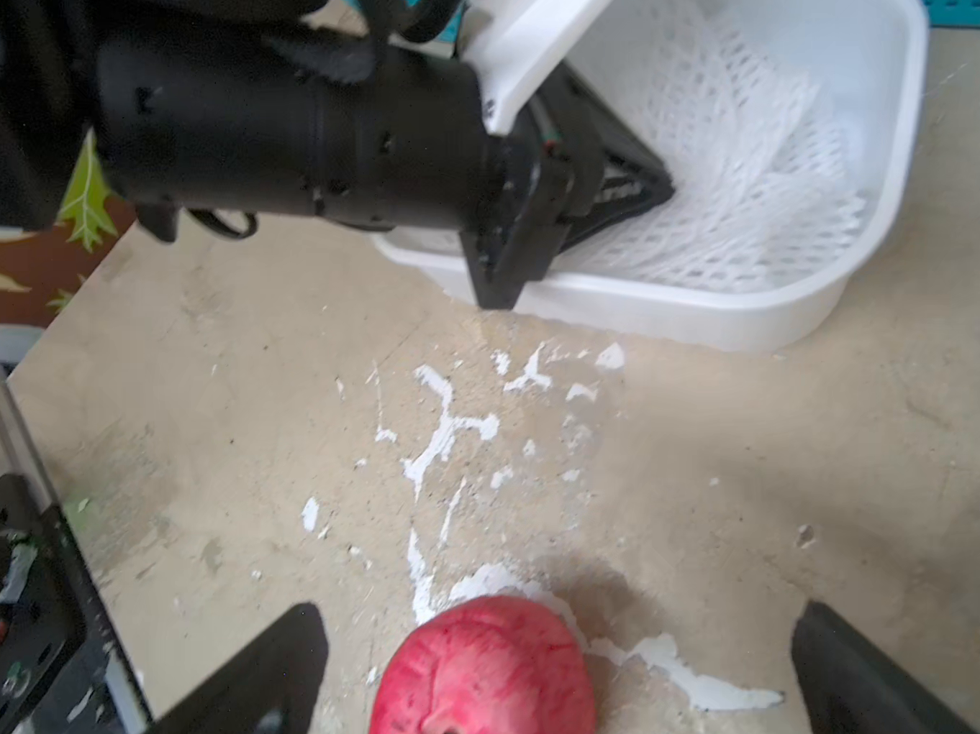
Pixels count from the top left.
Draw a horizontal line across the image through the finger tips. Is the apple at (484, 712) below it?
yes
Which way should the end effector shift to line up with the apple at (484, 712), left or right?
left
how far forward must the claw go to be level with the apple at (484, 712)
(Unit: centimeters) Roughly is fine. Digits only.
2
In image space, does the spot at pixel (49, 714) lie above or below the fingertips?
below
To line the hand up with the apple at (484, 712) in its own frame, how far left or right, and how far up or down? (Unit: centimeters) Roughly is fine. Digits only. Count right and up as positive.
[-2, -6]
